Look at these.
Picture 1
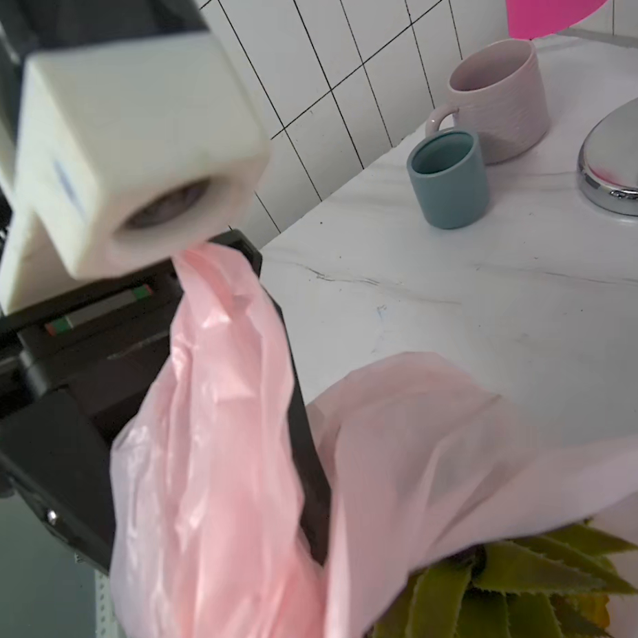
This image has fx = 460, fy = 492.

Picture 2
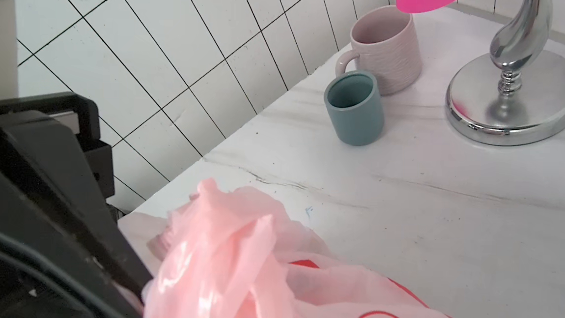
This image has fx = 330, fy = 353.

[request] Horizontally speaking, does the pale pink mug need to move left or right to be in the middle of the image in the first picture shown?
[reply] left
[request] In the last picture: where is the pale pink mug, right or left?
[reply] right
